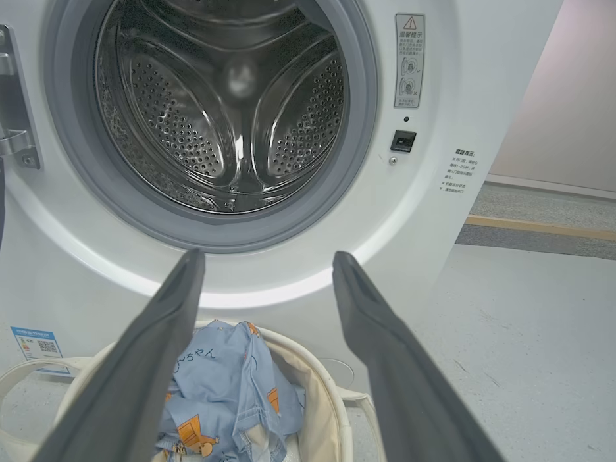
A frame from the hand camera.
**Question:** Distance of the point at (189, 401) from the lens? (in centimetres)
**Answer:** 33.5

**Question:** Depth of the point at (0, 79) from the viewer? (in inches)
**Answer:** 10.7

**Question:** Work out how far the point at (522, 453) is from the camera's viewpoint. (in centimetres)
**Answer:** 59.8

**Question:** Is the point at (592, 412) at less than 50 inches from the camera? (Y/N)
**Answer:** Y

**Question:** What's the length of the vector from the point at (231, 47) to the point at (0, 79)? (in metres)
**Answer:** 0.401

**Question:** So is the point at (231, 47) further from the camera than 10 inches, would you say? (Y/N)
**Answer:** Y

